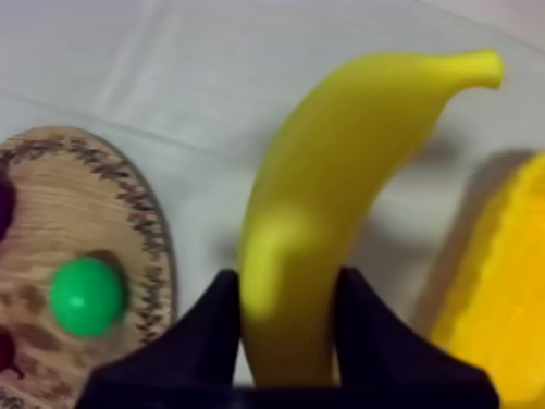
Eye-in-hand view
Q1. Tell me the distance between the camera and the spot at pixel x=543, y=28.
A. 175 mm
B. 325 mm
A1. B

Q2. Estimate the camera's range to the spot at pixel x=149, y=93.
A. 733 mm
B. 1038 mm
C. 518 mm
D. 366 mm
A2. D

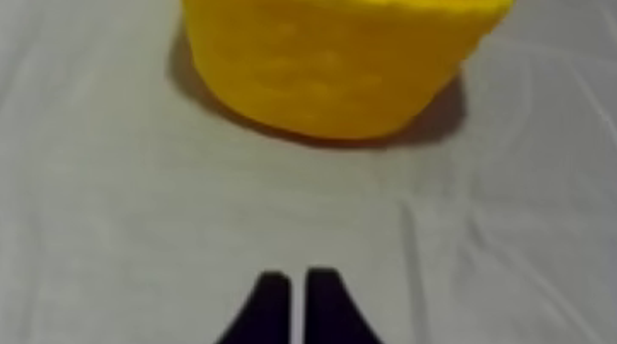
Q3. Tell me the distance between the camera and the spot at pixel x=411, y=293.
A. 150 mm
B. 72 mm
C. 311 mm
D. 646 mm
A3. C

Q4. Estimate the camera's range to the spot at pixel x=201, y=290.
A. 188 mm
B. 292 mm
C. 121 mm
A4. B

